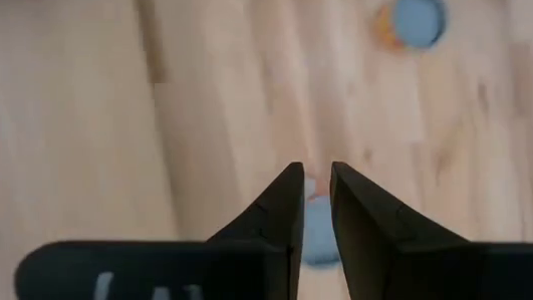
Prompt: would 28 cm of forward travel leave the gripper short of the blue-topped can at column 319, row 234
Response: no

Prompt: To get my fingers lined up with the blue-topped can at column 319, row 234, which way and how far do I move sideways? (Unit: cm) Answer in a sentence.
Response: The lateral offset of the blue-topped can at column 319, row 234 from the gripper fingertips is 1.8 cm right.

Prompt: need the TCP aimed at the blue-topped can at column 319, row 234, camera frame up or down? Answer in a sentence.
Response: For pointing at the blue-topped can at column 319, row 234, the required shift in the wrist image is down.

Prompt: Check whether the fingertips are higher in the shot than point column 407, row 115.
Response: No.

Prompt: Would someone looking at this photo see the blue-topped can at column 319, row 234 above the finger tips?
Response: No.

